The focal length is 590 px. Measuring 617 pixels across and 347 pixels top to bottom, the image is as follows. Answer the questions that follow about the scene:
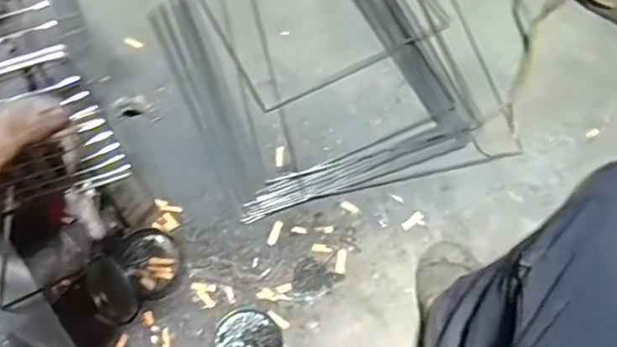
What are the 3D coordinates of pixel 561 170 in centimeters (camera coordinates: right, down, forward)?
(38.4, -0.5, 91.9)

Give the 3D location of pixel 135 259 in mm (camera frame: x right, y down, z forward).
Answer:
(-249, 123, 831)

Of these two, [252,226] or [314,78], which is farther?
[314,78]

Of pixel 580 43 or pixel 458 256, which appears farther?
pixel 580 43

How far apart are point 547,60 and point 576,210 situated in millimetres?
615

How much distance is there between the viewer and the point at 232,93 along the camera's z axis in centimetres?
96.8

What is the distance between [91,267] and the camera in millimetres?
821

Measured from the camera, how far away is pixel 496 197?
908mm

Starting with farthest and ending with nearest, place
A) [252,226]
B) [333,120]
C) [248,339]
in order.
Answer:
1. [333,120]
2. [252,226]
3. [248,339]

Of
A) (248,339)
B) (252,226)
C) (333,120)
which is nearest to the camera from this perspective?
(248,339)

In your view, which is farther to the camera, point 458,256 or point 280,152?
point 280,152

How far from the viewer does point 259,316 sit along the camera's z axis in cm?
78.8

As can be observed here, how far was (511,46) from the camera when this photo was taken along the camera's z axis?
3.246 feet

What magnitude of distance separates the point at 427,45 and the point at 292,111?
0.848 ft

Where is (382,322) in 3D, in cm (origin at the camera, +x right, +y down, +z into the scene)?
(10.3, 20.8, 83.0)

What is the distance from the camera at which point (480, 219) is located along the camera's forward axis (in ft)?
2.923

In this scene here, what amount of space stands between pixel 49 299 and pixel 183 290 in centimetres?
18.8

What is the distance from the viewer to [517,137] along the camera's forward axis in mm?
933

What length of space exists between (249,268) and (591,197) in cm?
52.5

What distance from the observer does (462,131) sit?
36.98 inches

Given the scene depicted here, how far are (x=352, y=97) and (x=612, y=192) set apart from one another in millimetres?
600

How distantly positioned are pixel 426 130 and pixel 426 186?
9.6 centimetres

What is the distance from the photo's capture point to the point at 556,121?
94.6 cm
